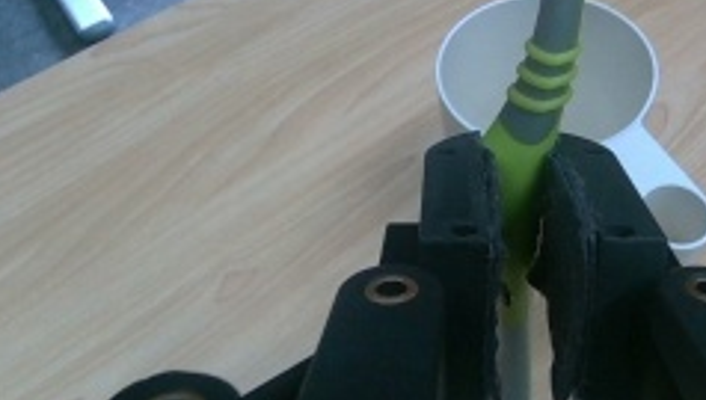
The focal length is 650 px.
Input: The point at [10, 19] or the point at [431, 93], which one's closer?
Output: The point at [431, 93]
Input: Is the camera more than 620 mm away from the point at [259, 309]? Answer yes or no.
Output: No
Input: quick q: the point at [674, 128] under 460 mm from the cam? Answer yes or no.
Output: Yes
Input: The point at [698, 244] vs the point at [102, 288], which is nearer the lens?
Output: The point at [698, 244]
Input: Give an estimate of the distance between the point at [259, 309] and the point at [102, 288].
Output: 74 mm
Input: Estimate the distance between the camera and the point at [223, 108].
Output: 357 mm
